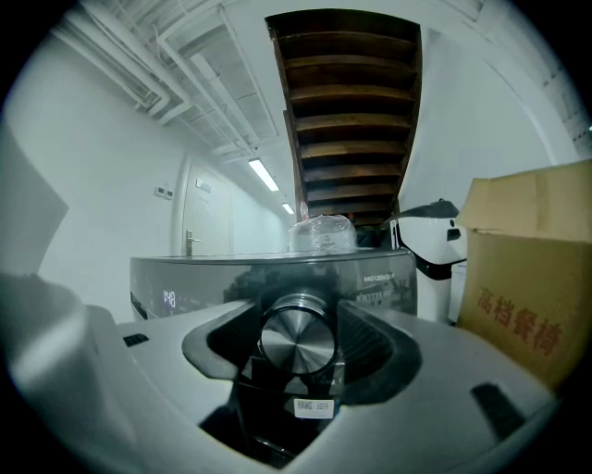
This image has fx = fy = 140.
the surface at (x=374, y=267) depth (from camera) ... 3.9 inches
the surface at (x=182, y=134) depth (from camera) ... 47.6 inches
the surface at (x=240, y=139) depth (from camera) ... 60.3 inches
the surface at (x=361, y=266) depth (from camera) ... 4.0 inches
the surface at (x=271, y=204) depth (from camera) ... 161.1 inches
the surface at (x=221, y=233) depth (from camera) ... 78.6 inches
